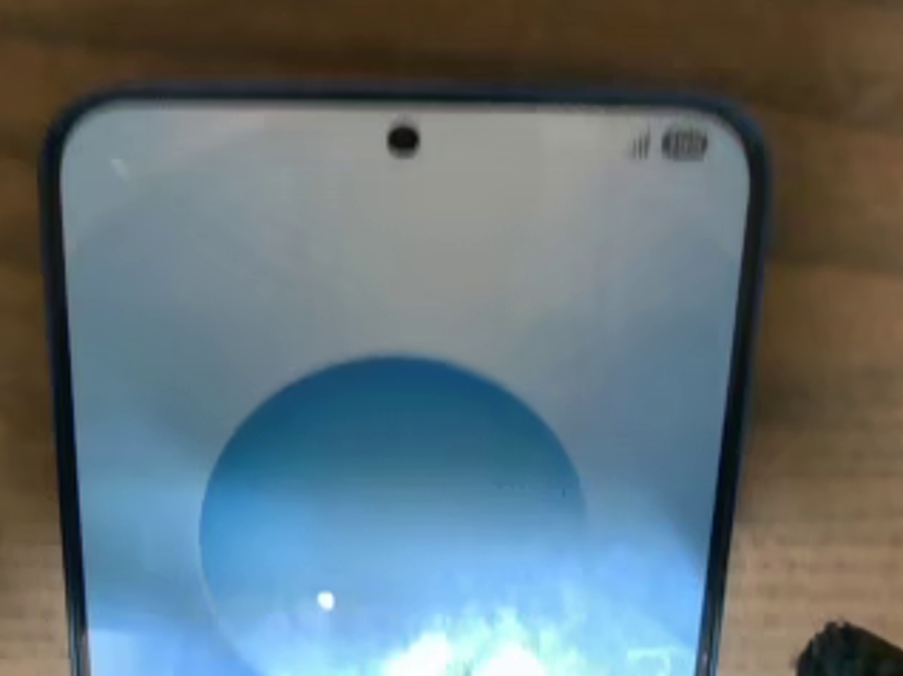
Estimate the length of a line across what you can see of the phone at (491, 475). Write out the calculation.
True size ≈ 7.6 cm
Opposite edges: (61, 475), (736, 475)
Apparent size = 736 - 61 = 675 px
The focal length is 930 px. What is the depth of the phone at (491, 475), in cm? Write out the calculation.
Distance = focal length · true size / apparent size = 930 · 7.6 / 675 = 10.5 cm
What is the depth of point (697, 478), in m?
0.103
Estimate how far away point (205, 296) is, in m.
0.098
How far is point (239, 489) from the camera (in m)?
0.104
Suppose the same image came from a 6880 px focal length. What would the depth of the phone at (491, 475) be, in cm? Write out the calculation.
Distance = focal length · true size / apparent size = 6880 · 7.6 / 675 = 77.5 cm
